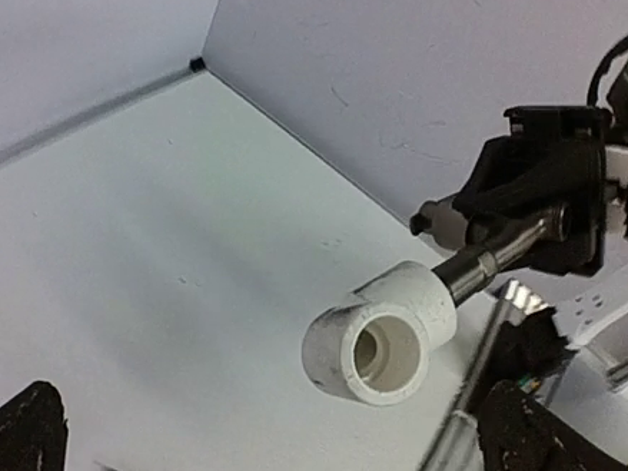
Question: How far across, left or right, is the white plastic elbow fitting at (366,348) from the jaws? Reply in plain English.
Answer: Relative to the jaws, the side-to-side position of the white plastic elbow fitting at (366,348) is 3.2cm to the right.

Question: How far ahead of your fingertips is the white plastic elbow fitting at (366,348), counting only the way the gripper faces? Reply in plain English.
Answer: The forward offset of the white plastic elbow fitting at (366,348) from the gripper's fingertips along the gripper's pointing direction is 5.8cm.

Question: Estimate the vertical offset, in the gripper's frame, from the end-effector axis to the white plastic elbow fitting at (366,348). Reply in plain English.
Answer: The up/down move of the end effector in its own frame that lines it up with the white plastic elbow fitting at (366,348) is 4.3cm down.

